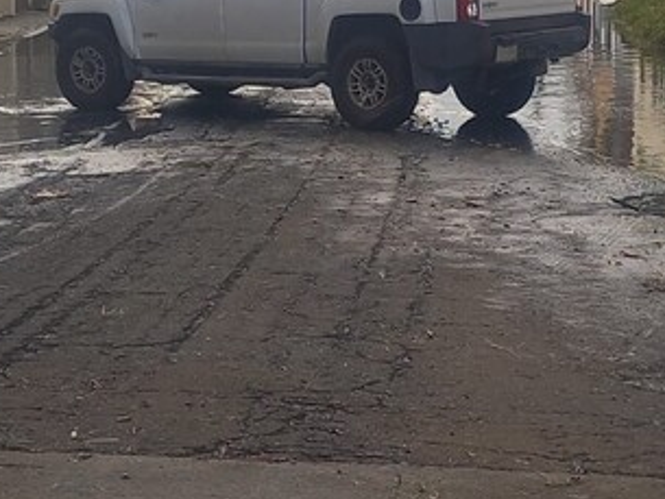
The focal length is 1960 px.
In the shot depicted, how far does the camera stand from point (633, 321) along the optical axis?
976 cm

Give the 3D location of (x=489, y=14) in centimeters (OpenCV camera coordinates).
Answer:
(136, -204, 1695)

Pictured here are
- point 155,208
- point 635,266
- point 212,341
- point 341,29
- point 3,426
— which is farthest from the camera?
point 341,29

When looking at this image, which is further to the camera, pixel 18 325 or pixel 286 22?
pixel 286 22

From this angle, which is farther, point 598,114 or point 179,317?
point 598,114

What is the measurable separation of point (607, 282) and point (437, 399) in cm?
292

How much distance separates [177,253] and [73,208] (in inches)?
78.9

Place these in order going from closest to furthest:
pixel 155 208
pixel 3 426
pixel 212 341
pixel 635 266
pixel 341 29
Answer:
pixel 3 426 < pixel 212 341 < pixel 635 266 < pixel 155 208 < pixel 341 29

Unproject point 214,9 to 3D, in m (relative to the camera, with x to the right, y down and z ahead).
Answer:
(-1.11, -2.27, 18.43)

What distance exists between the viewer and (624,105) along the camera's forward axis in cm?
1933

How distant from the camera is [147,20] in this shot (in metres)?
18.9

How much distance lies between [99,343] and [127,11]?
10347mm

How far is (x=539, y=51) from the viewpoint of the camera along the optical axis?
17.3 m

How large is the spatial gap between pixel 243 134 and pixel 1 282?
684 centimetres

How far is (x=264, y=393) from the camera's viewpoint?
815cm

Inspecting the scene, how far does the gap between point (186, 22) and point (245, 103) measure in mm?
1391

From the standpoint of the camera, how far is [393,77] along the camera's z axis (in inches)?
673

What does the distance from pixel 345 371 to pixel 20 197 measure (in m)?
5.73

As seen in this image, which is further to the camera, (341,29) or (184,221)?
(341,29)

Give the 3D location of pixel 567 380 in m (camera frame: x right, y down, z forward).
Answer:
(1.02, 0.56, 8.51)

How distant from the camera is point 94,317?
31.8 ft

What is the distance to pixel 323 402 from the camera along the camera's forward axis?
803 cm

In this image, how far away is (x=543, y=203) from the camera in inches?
529
